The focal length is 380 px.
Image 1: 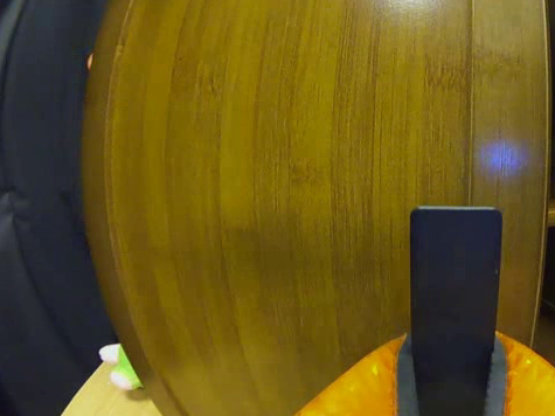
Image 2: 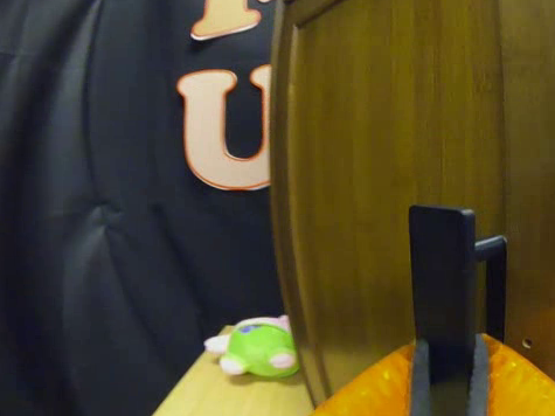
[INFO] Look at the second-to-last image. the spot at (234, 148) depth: 17.1 cm
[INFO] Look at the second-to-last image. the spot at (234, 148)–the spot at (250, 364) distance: 12.9 cm
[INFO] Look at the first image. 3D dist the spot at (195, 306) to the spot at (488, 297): 14.9 cm
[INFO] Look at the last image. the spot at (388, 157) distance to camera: 21.1 cm
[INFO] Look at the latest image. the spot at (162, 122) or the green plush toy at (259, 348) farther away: the spot at (162, 122)
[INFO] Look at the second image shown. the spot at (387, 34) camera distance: 20.2 cm
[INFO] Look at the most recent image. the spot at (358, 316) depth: 27.3 cm
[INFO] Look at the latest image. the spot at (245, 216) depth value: 88.4 cm
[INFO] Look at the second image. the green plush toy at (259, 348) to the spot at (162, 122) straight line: 60.3 cm
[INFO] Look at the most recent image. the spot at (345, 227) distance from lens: 26.9 cm
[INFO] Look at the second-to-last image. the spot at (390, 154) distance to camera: 15.2 cm
